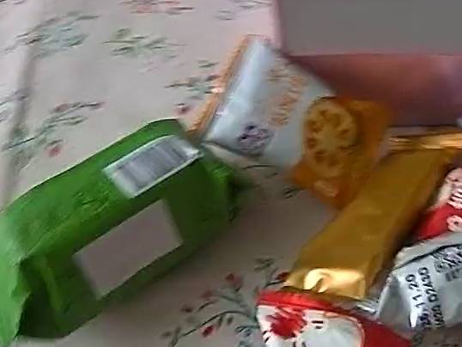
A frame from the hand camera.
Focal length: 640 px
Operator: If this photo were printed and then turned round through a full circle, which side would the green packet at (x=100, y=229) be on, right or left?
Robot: Left.
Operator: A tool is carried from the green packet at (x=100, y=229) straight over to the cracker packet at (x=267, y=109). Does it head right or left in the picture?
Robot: Right.
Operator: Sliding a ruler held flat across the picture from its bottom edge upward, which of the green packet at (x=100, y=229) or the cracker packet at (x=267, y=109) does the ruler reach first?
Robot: The green packet.
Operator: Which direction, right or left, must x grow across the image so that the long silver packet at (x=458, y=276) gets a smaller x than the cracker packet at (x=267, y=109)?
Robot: Left.
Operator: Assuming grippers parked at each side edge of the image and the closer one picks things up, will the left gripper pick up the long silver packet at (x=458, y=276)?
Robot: No.
